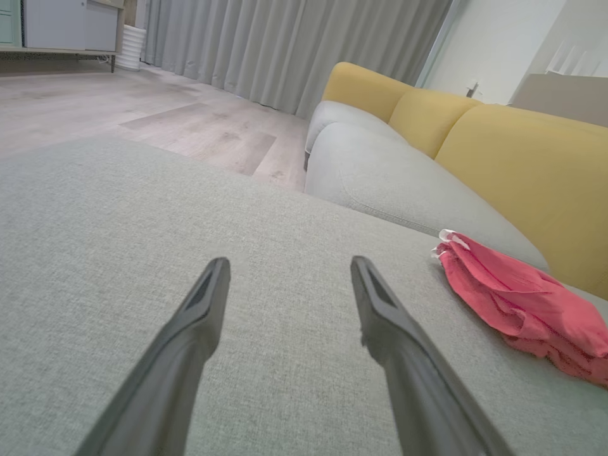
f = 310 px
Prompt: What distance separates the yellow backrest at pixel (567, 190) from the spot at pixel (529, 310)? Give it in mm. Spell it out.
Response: Seven hundred seventy-six millimetres.

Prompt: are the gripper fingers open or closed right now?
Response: open, holding nothing

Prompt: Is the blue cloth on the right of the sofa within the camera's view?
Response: The cloth on the right is in view, but it's pinkish red, not blue.

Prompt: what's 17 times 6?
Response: 102

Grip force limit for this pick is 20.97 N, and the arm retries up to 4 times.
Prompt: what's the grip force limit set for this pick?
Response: The grip force limit is 20.97 N.

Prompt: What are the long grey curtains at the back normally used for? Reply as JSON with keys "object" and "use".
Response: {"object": "curtains", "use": "covering a window to block light and give privacy"}

